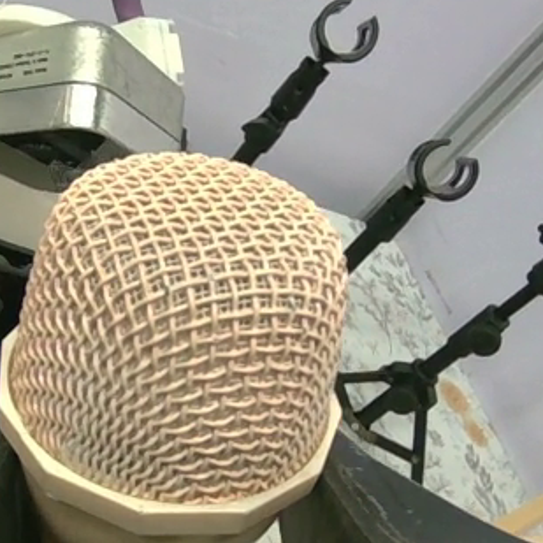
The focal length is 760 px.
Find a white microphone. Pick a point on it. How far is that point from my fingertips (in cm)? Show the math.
Where the fingertips would meet: pixel (162, 413), depth ≈ 14.9 cm
White microphone: pixel (173, 347), depth ≈ 9.0 cm
Forward = object depth - fingertip depth = 9.0 - 14.9 = -5.9 cm
Right of the fingertips ≈ 0.2 cm
Down from the fingertips ≈ -1.5 cm
Straight-line distance = sqrt(forward^2 + right^2 + down^2) = sqrt((-5.9)^2 + 0.2^2 + (-1.5)^2) = 6.1 cm
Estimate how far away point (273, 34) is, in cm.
69.9
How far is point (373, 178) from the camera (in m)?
0.874
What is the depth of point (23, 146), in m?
0.164
